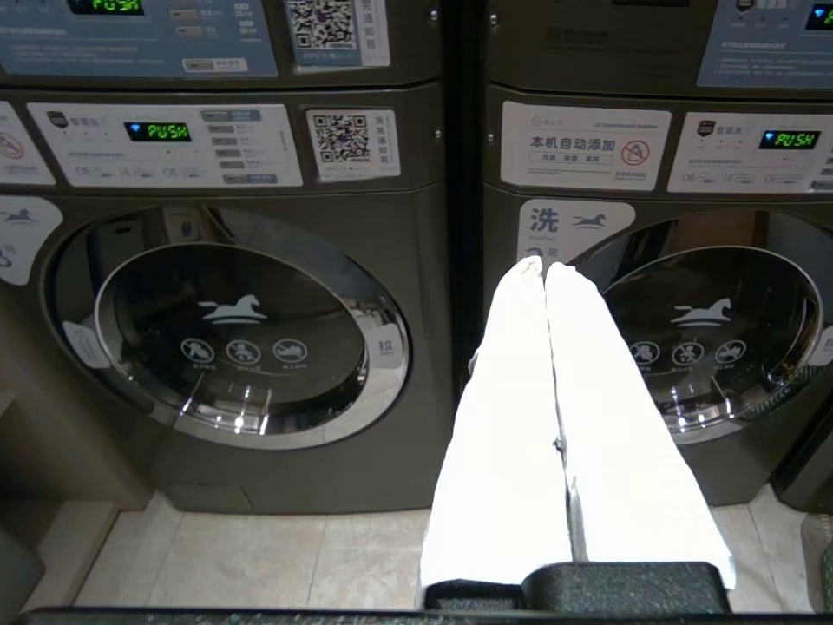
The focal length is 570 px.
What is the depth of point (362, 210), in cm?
73.8
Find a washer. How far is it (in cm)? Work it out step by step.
Location: (231, 287)
Opposite edges: (10, 303), (447, 298)
Size in pixels = sqrt((447 - 10)**2 + (303 - 298)**2) = 437 px
Actual size ~ 64.0 cm
Depth = focal length * actual size / size in pixels = 570 * 64.0 / 437 = 83.5 cm
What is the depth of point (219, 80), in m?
0.60
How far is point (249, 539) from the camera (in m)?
1.27
